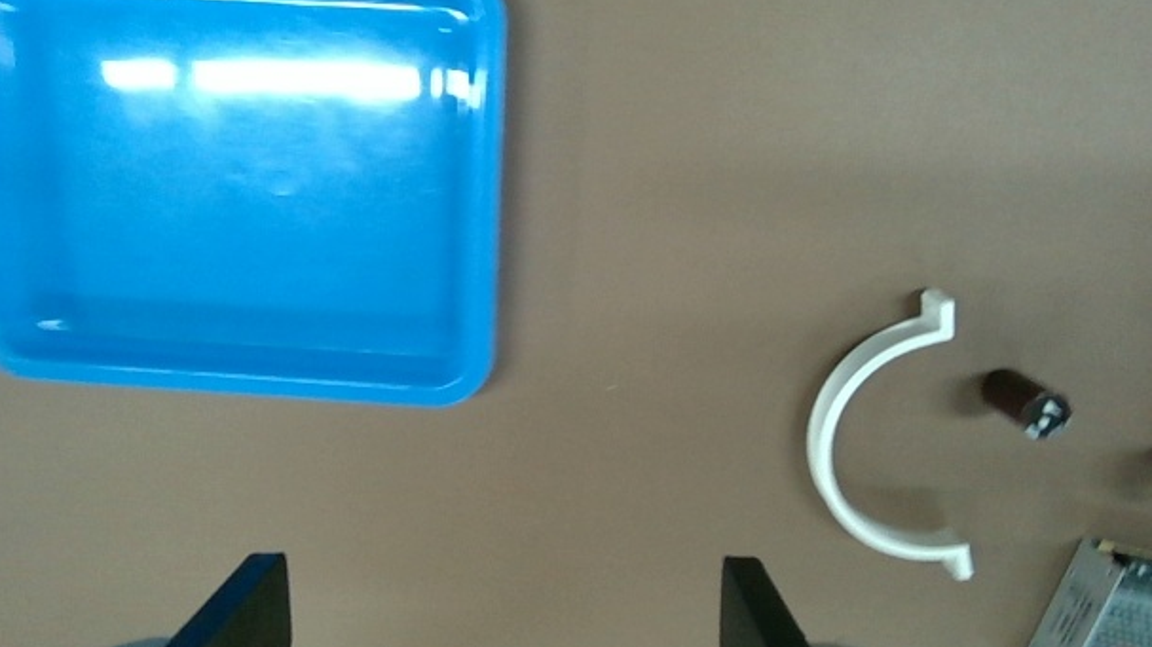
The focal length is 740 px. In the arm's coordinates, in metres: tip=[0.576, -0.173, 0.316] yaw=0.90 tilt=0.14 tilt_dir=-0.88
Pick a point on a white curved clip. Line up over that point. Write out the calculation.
White curved clip: at (930, 329)
Spot straight below the gripper: (548, 307)
Gap right in the image ~ 0.236 m
Gap up in the image ~ -0.014 m
Image right, in the arm's axes = (cos(yaw), sin(yaw)) = (cos(0.90), sin(0.90)) = (0.622, 0.783)
Image up, in the arm's axes = (-sin(yaw), cos(yaw)) = (-0.783, 0.622)
Move = gap right * image right + gap up * image up = 0.236 * (0.622, 0.783) + (-0.014) * (-0.783, 0.622) = (0.158, 0.176) m
Goal = tip + move = (0.576, -0.173) + (0.158, 0.176) = (0.734, 0.003) m
Length of the move = sqrt(0.158**2 + 0.176**2) = 0.237 m
Lined up already (within 0.02 m)? 0.237 >= 0.02, so no
